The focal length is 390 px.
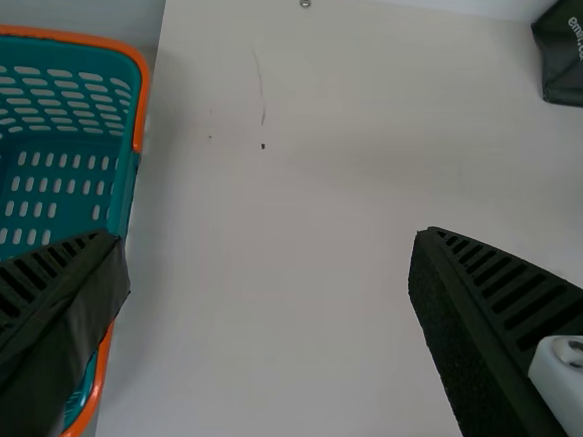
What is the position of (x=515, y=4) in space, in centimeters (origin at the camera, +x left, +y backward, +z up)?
(-29.4, -49.7, 28.1)

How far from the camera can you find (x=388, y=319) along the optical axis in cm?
39.5

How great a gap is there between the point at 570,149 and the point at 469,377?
1.709 feet

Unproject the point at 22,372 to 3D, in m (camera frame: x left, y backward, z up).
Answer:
(0.046, -0.068, -0.026)

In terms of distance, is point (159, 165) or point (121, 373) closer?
point (121, 373)

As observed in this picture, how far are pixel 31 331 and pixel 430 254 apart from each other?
0.088m

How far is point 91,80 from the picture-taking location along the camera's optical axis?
0.435 metres

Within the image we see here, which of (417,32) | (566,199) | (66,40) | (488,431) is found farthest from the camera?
(417,32)

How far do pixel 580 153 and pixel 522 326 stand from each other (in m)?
0.523

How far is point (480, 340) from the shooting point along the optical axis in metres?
0.074

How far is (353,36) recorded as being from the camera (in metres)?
0.483

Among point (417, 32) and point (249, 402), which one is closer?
point (249, 402)

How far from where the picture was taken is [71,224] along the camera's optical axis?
521mm

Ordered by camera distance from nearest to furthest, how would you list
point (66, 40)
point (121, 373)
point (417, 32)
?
point (121, 373)
point (66, 40)
point (417, 32)

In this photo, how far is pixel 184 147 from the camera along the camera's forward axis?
16.54 inches

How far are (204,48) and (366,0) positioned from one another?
22.3cm

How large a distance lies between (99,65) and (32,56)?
67 millimetres

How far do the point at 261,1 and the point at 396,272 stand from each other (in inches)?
14.46

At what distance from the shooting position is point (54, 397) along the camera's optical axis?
78mm

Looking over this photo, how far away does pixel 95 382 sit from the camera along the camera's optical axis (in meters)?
0.297

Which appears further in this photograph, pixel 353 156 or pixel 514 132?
pixel 514 132

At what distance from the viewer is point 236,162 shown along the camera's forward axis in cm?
42.2

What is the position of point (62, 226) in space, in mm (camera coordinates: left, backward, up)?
(303, -519, -11)
